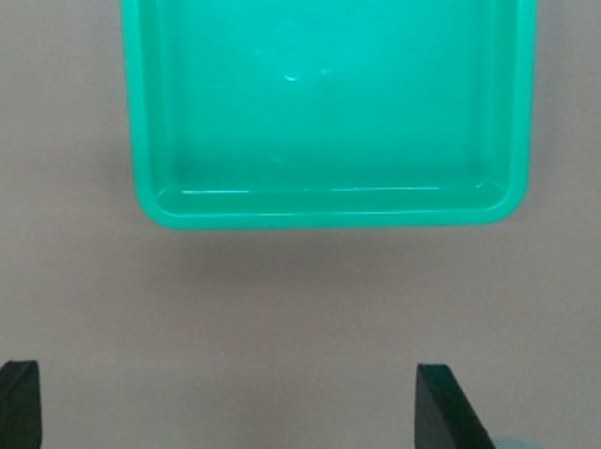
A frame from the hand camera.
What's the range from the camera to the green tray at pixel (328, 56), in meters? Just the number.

0.550

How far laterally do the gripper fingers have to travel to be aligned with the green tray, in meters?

0.060 to the right

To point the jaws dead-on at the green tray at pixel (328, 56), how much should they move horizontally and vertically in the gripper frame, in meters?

0.060 to the right / 0.097 up

